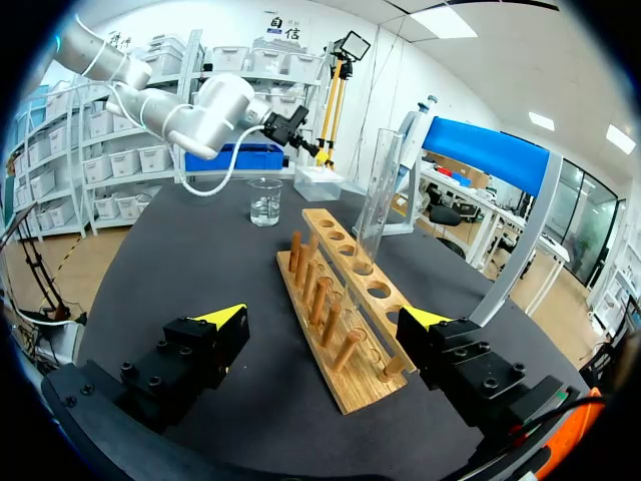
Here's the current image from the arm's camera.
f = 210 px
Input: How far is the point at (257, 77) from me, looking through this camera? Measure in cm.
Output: 128.0 centimetres
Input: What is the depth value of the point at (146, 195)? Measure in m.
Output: 1.398 metres
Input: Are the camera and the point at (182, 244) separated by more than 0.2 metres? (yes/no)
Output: Yes
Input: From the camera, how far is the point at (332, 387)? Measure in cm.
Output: 15.4 centimetres
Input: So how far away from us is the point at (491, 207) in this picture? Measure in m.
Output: 1.291 metres
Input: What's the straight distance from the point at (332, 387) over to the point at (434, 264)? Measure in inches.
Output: 12.5 inches
